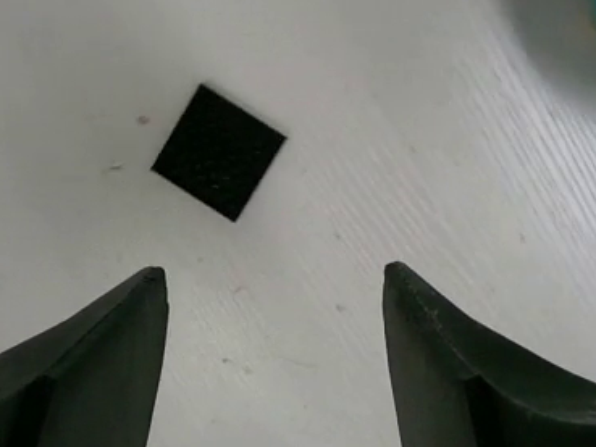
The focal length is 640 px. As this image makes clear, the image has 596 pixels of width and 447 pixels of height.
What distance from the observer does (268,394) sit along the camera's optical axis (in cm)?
32.2

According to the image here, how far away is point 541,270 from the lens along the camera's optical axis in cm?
29.7

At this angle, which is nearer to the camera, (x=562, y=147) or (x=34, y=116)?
(x=562, y=147)

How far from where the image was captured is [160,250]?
0.313 metres

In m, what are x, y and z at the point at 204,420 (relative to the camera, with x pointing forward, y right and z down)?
(0.329, -0.048, 0.100)

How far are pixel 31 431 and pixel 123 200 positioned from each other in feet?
0.796

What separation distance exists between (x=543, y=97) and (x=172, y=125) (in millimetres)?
170

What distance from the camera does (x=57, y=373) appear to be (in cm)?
8.6

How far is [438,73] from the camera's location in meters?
0.284

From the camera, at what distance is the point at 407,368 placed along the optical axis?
11.9 cm

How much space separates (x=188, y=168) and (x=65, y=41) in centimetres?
8.4

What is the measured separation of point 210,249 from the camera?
0.310 metres

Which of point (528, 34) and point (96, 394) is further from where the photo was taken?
point (528, 34)

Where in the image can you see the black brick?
(217, 150)

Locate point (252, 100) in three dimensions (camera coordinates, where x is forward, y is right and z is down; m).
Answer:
(0.294, -0.021, -0.057)

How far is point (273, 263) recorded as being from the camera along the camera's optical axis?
309mm

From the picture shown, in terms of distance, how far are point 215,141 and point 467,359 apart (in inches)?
8.79

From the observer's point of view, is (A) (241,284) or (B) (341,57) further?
(A) (241,284)
